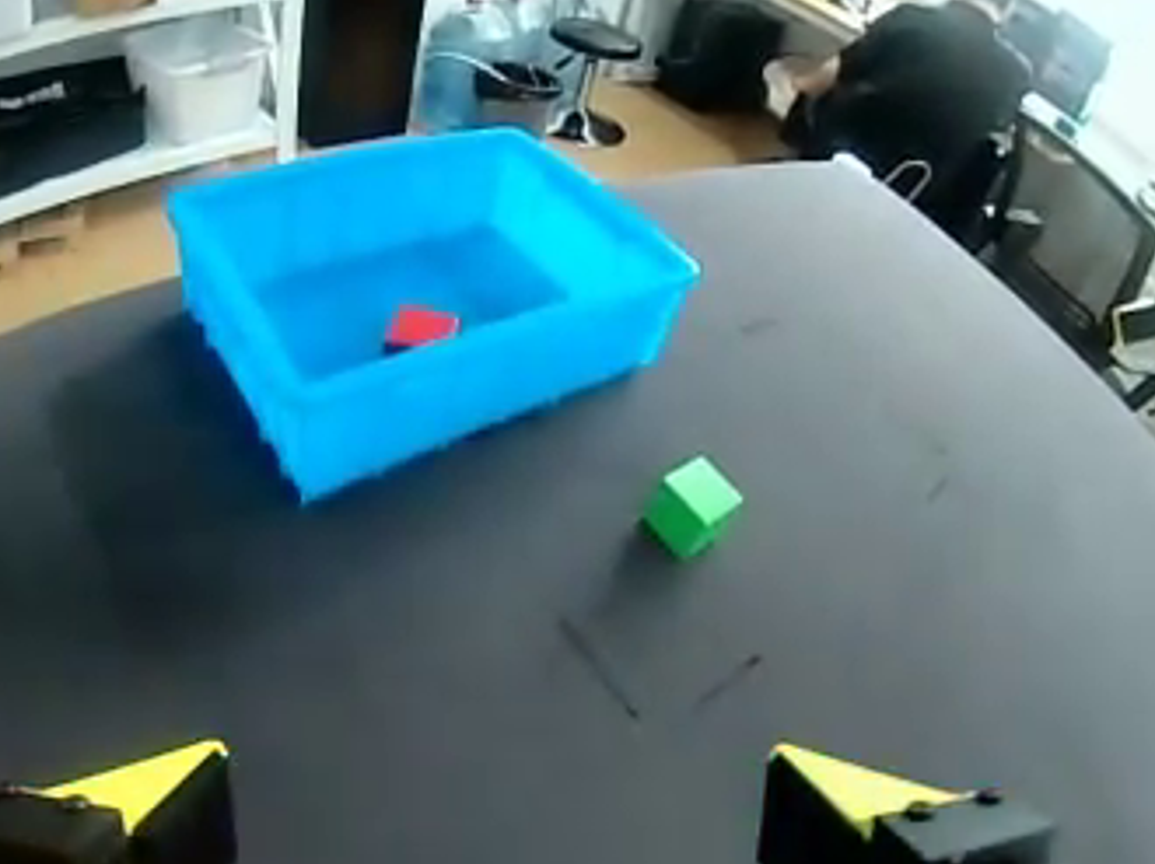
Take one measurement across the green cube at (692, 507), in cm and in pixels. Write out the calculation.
True size: about 4.0 cm
Edges: (662, 537), (724, 476)
Size in the image = sqrt((724 - 662)^2 + (537 - 476)^2) = 87 px
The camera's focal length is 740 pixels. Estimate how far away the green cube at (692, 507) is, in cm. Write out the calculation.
Distance = focal length * true size / size in the image = 740 * 4.0 / 87 = 34.0 cm
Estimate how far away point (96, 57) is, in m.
1.473
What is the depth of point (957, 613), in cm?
34.0
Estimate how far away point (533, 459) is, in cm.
35.2
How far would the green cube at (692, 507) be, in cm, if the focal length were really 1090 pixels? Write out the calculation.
Distance = focal length * true size / size in the image = 1090 * 4.0 / 87 = 50.1 cm
